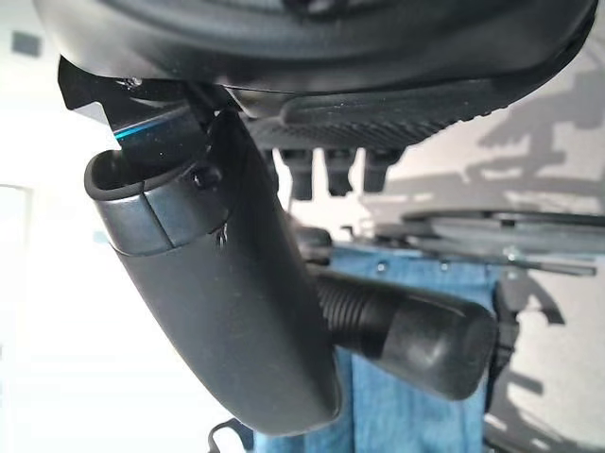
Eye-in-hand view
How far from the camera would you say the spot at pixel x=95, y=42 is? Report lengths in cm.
4.9 cm
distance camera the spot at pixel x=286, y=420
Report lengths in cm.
9.0 cm
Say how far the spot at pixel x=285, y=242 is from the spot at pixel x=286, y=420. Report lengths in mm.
58 mm
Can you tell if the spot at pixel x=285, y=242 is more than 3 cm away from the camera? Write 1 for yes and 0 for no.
1
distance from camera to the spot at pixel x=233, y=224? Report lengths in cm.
6.5 cm
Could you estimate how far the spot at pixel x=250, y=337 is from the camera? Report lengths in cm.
7.6 cm
